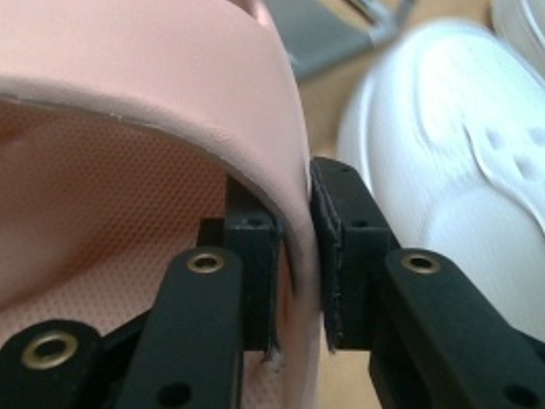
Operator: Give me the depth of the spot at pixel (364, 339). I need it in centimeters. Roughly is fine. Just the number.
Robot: 8
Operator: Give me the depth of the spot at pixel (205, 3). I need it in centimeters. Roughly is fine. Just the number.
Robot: 10
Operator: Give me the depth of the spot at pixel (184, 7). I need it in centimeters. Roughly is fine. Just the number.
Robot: 9
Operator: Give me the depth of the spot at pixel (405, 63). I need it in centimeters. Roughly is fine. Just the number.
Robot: 20
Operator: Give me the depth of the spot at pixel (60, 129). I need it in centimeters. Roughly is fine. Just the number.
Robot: 12
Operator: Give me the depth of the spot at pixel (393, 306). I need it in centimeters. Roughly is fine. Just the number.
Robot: 7
